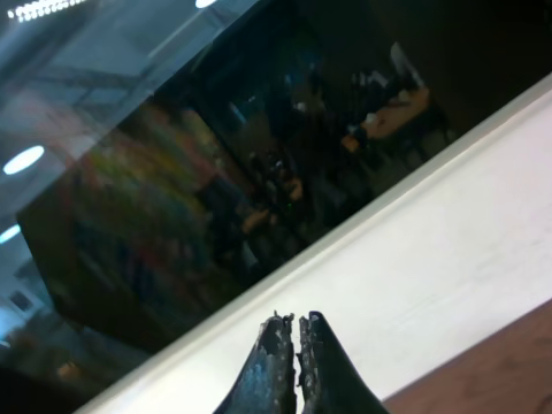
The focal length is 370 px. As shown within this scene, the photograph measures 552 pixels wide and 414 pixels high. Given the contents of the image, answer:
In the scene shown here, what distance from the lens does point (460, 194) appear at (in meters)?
0.698

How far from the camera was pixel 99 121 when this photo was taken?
2.742 feet

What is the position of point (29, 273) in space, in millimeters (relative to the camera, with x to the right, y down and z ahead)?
(-603, 162, 917)

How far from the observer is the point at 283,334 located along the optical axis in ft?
0.271

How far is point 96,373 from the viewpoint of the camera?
3.171ft

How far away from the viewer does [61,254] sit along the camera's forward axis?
904 millimetres

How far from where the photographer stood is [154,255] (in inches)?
35.10

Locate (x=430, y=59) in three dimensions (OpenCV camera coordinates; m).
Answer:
(0.322, -0.308, 0.766)

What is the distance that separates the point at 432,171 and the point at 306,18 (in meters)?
0.406

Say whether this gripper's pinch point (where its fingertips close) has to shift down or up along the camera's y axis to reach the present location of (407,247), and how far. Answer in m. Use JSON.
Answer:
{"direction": "down", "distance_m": 0.046}

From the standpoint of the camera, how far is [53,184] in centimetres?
86.9

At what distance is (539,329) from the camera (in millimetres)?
714

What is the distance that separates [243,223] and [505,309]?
1.922 feet

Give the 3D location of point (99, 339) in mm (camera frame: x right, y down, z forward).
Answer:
(-445, 335, 946)

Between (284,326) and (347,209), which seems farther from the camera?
(347,209)

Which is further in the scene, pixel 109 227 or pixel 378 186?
pixel 109 227

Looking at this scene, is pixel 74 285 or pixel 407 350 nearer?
pixel 407 350

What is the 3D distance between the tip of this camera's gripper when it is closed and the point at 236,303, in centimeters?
72.2

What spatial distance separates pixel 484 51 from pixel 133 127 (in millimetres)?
762

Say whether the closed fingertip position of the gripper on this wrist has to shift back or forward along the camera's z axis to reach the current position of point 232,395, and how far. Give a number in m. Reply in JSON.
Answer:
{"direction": "back", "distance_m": 0.034}

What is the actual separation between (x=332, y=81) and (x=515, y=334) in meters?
0.643

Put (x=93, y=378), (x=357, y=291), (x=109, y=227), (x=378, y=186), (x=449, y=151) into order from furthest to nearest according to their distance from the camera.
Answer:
(x=93, y=378)
(x=109, y=227)
(x=378, y=186)
(x=357, y=291)
(x=449, y=151)

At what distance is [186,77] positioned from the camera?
0.810 m

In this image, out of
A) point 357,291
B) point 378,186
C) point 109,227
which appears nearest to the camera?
point 357,291

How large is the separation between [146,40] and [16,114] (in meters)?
0.337

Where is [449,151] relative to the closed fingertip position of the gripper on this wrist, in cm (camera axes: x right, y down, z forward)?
(32.8, -14.1, 60.7)

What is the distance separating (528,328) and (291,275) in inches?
19.13
